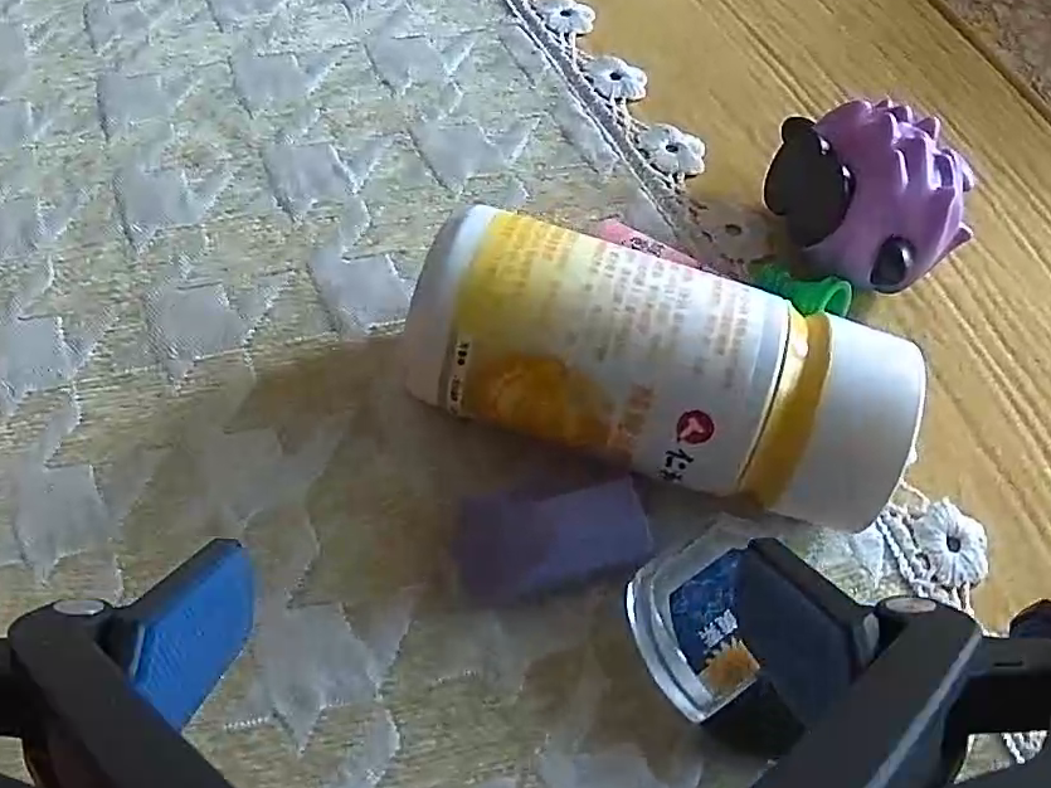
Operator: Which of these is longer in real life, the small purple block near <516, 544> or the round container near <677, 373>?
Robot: round container
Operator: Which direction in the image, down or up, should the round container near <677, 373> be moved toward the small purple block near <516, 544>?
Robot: down
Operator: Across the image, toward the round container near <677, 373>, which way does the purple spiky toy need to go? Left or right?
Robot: left
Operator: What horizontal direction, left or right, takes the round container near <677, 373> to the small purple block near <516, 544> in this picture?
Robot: left
